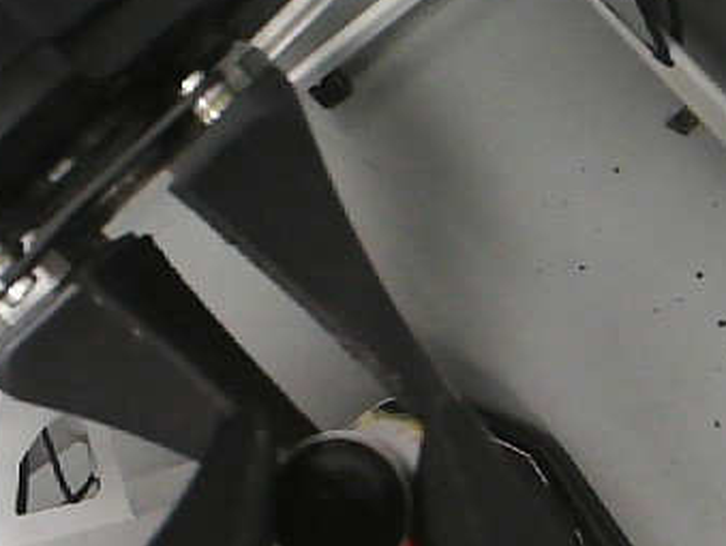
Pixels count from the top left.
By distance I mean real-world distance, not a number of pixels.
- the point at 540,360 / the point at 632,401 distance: 0.107 meters.
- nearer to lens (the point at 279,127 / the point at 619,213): The point at 279,127.
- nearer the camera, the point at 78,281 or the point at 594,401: The point at 78,281.
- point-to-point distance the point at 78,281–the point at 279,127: 0.037 meters.
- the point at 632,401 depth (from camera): 1.121 meters.
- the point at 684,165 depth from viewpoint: 1.167 meters.
